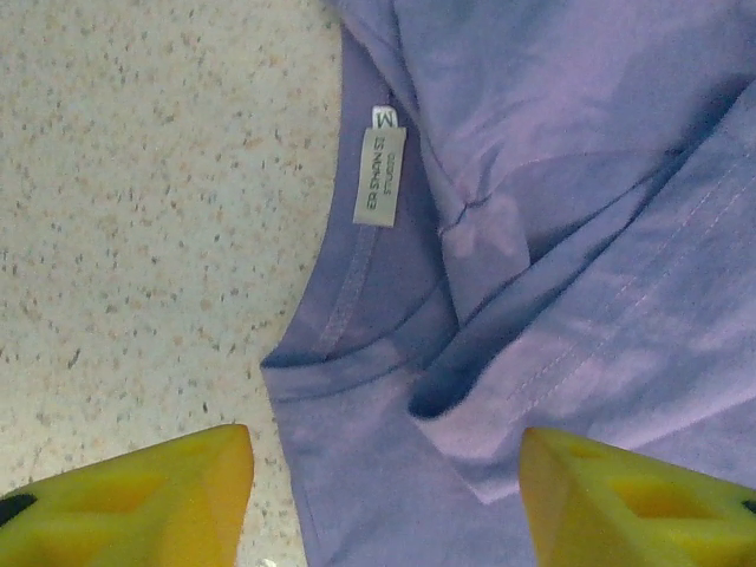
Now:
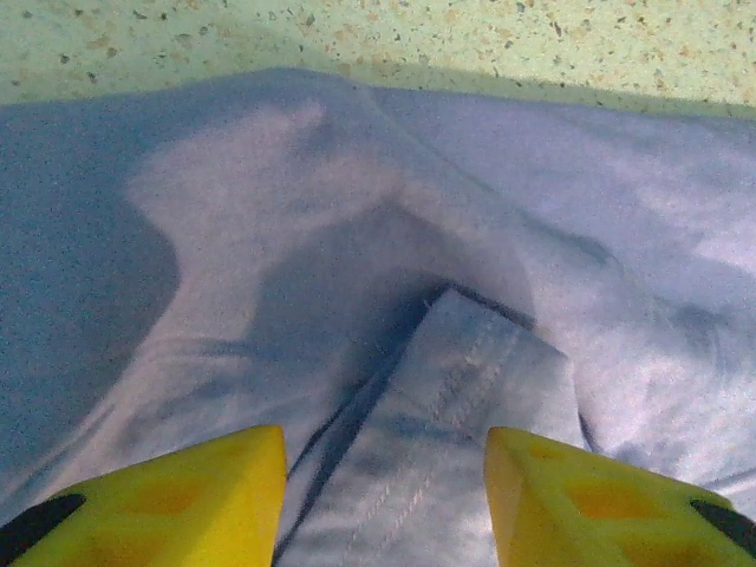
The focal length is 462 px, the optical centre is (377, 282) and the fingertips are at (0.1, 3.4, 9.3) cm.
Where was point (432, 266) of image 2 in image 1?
[751, 66]
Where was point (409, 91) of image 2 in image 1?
out of view
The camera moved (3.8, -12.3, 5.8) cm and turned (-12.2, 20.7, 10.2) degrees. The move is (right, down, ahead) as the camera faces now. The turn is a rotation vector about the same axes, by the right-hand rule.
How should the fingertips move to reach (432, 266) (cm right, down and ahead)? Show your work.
Match in image 1: (751, 66)
Lens distortion: small
Without the rotation = (751, 66) rotated by (12.2, -20.7, -10.2) degrees = (513, -61)
Disparity in y = -61 - 266 = -327 px
Pixels from centre = -61 - 282 = -343 px
Depth = (focal length * move down - pixels from centre * move ahead) / disparity = (462 * (-12.3) - (-343) * 5.8) / (-327) = (-5682.6 - (-1989.4)) / (-327) = -3693.2 / (-327) = 11.3 cm
Right of the camera = (x - centre x) * depth / focal length = (432 - 377) * 11.3 / 462 = 1.3 cm
Down from the camera = (y - centre y) * depth / focal length = (266 - 282) * 11.3 / 462 = -0.4 cm
Offset = (right, down, depth) - fingertips = (1.3, -0.4, 11.3) - (0.1, 3.4, 9.3) = (1.2, -3.8, 2.0) cm
Would closing now pinch that exact spot? no
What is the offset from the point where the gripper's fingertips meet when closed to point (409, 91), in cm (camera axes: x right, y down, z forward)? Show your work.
Match in image 1: out of view, so can't triangulate
Depth ~ 12.4 cm
Right of the camera = (x - centre x) * depth / focal length = (409 - 377) * 12.4 / 462 = 0.9 cm
Down from the camera = (y - centre y) * depth / focal length = (91 - 282) * 12.4 / 462 = -5.1 cm
Offset = (right, down, depth) - fingertips = (0.9, -5.1, 12.4) - (0.1, 3.4, 9.3) = (0.8, -8.5, 3.1) cm
Would closing now pinch that exact spot? no
